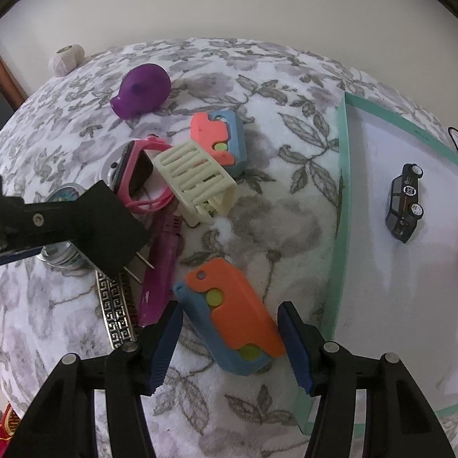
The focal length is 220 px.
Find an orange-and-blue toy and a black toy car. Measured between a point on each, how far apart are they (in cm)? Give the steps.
Orange-and-blue toy: pixel (231, 314), depth ≈ 11.1 cm
Black toy car: pixel (404, 203), depth ≈ 11.8 cm
Difference across the image ≈ 14.5 cm
Depth difference = 11.8 - 11.1 = 0.7 cm
Distance = √(difference across the image² + depth difference²) = √(14.5² + 0.7²) = 14.5 cm
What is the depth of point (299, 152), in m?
0.169
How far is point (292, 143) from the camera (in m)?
0.173
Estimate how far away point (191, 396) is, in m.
0.119
